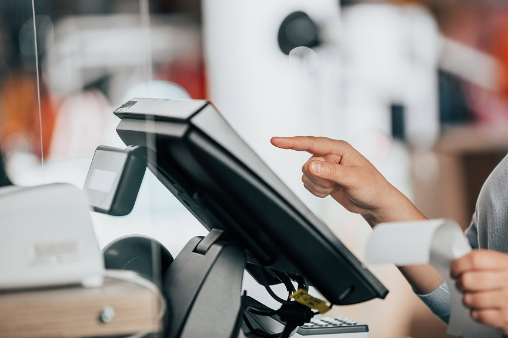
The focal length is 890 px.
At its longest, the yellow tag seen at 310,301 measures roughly 4.8 centimetres.
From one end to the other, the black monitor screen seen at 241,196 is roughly 34.9 centimetres.
